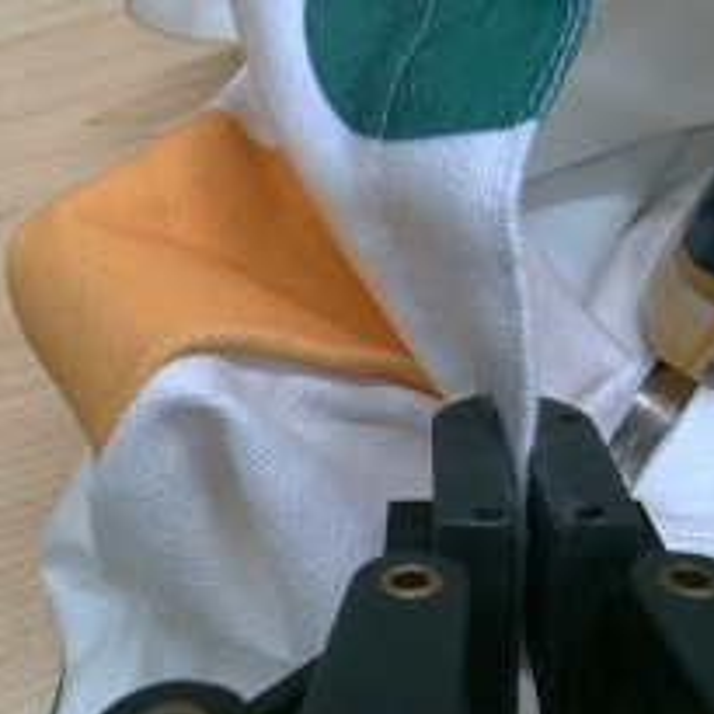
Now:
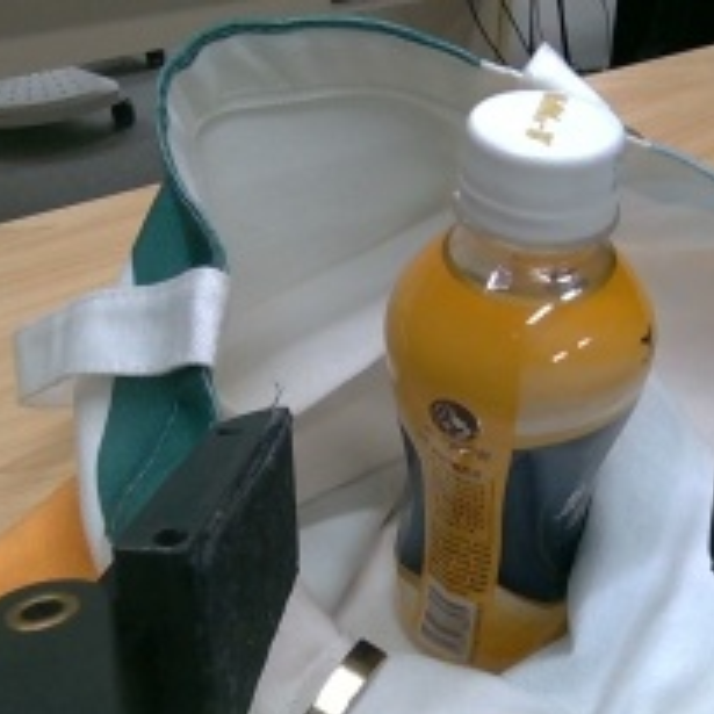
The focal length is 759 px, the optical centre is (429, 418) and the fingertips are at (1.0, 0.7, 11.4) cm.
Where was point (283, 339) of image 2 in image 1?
out of view
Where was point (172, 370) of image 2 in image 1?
out of view
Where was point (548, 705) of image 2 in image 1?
out of view
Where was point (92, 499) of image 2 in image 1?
[303, 93]
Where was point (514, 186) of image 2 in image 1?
out of view
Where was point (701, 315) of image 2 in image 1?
out of view
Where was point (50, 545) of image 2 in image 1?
[197, 180]
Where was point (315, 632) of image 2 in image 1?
[592, 346]
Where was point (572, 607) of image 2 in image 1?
out of view
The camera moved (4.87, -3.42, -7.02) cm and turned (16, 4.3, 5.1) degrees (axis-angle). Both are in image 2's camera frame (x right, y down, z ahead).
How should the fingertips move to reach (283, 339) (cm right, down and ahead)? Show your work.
In image 1: out of view, so can't triangulate
Depth by eye ≈ 24.3 cm
Right of the camera = (x − centre x) × depth ÷ focal length = (283 − 429) × 24.3 ÷ 759 = -4.7 cm
Down from the camera = (y − centre y) × depth ÷ focal length = (339 − 418) × 24.3 ÷ 759 = -2.5 cm
Offset = (right, down, depth) − fingertips = (-4.7, -2.5, 24.3) − (1.0, 0.7, 11.4) = (-5.7, -3.2, 12.9) cm
Between the fingers? no
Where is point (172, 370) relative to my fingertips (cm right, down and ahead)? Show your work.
In image 1: out of view, so can't triangulate
Depth by eye ≈ 18.7 cm
Right of the camera = (x − centre x) × depth ÷ focal length = (172 − 429) × 18.7 ÷ 759 = -6.3 cm
Down from the camera = (y − centre y) × depth ÷ focal length = (370 − 418) × 18.7 ÷ 759 = -1.2 cm
Offset = (right, down, depth) − fingertips = (-6.3, -1.2, 18.7) − (1.0, 0.7, 11.4) = (-7.3, -1.9, 7.3) cm
Between the fingers? no
